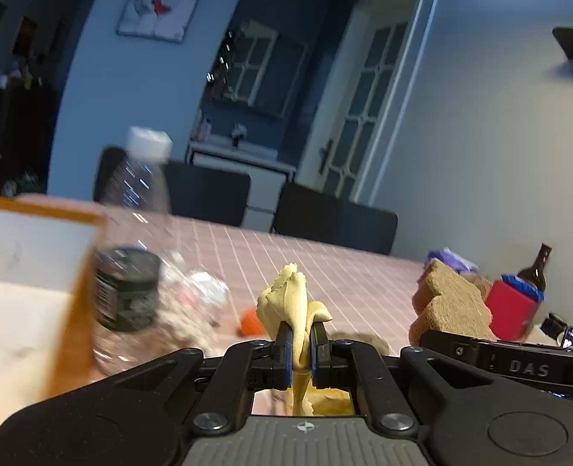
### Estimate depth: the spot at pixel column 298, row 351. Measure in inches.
5.1

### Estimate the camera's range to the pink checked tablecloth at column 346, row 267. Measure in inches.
29.6

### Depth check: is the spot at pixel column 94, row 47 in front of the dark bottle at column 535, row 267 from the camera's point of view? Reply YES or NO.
NO

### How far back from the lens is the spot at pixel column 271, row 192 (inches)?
84.2

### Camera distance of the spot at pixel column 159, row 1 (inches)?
55.1

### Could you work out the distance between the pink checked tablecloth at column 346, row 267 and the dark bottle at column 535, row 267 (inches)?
19.6

